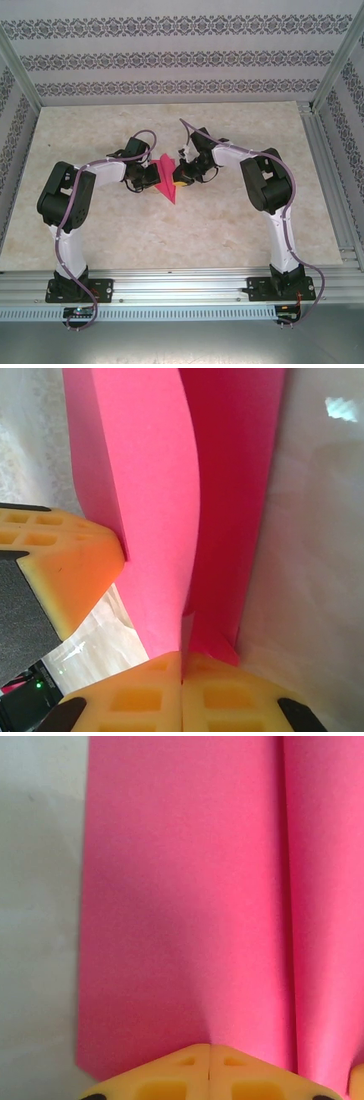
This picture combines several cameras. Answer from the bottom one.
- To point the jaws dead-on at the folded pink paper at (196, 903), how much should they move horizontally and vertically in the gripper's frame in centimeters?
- Slide 0.3 cm to the left and 4.4 cm up.
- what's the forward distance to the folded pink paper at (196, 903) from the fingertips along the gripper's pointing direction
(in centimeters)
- Roughly 0.8 cm.
